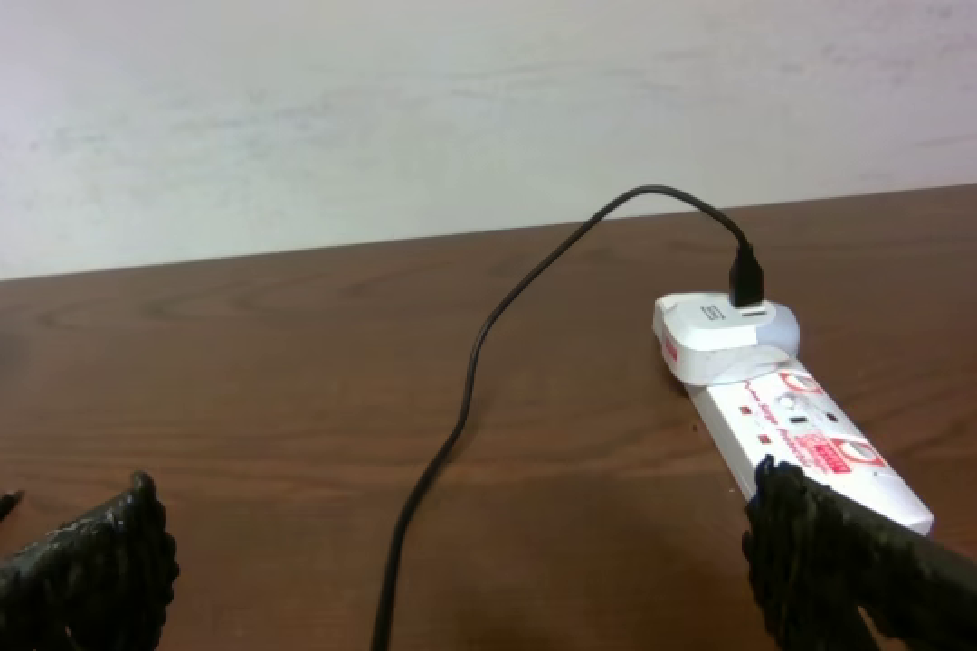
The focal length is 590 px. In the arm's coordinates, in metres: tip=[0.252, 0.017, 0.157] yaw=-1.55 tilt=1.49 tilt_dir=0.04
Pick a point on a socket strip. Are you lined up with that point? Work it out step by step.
Socket strip: at (806, 434)
Where the gripper would land if lowered straight down: below the image
Error right in the image: about 0.157 m
Error up in the image: about 0.158 m
Image right, in the arm's axes = (cos(yaw), sin(yaw)) = (cos(-1.55), sin(-1.55)) = (0.021, -1.000)
Image up, in the arm's axes = (-sin(yaw), cos(yaw)) = (1.000, 0.021)
Move = error right * image right + error up * image up = 0.157 * (0.021, -1.000) + 0.158 * (1.000, 0.021) = (0.161, -0.154) m
Goal = tip + move = (0.252, 0.017) + (0.161, -0.154) = (0.413, -0.137) m
Distance to move = sqrt(0.161^2 + (-0.154)^2) = 0.223 m
Lined up (within 0.02 m)? 0.223 >= 0.02, so no
